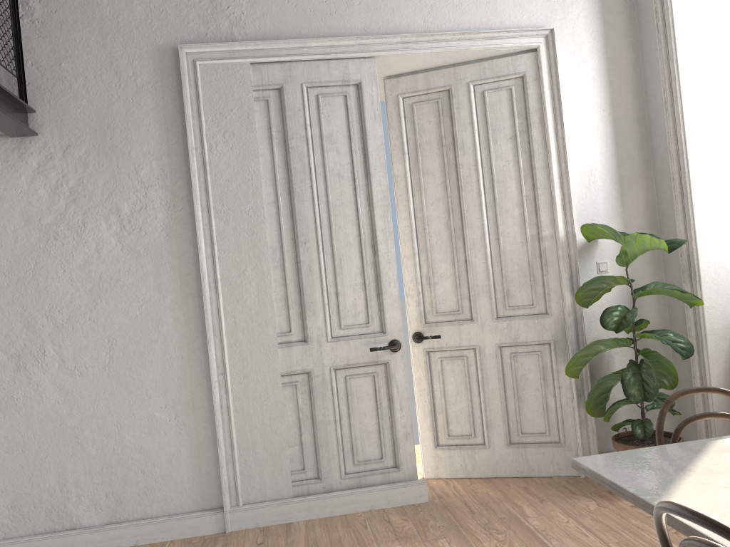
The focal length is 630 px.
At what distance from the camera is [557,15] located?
4.15m

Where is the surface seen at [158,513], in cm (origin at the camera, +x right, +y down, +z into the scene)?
(-122, 139, 375)

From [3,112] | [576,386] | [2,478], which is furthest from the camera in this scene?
[576,386]

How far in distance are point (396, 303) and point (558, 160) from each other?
142 cm

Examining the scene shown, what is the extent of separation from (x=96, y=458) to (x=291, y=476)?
1152 mm

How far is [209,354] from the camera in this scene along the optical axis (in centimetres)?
376

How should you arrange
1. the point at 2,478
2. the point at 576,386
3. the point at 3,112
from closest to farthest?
the point at 3,112
the point at 2,478
the point at 576,386

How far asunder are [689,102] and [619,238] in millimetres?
941

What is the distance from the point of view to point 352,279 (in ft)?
13.1

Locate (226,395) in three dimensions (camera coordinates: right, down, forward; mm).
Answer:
(-836, 704, 3811)

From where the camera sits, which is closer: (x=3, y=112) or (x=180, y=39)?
(x=3, y=112)

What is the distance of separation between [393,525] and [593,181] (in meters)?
2.52

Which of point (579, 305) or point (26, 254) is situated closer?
point (26, 254)

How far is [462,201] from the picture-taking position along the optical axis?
4292 millimetres

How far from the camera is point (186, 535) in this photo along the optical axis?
3.74 metres

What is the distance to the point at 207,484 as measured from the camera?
12.4 feet

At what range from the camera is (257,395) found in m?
3.84

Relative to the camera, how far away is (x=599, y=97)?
4181 mm

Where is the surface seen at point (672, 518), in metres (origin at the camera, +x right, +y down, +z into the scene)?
(0.72, 0.56, 1.49)

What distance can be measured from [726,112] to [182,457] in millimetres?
3927

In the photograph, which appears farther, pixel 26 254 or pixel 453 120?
pixel 453 120

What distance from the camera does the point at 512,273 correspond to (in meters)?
4.23

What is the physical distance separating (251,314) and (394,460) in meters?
1.29
